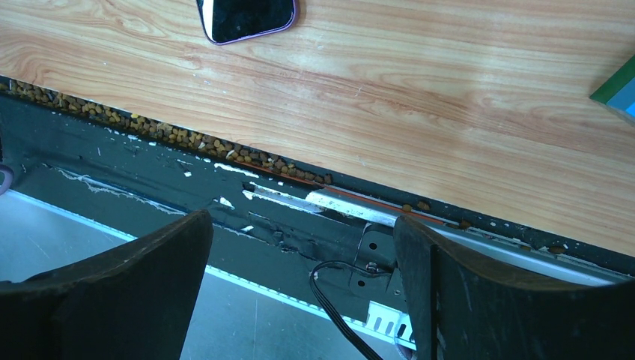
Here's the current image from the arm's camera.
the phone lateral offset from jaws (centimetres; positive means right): -5
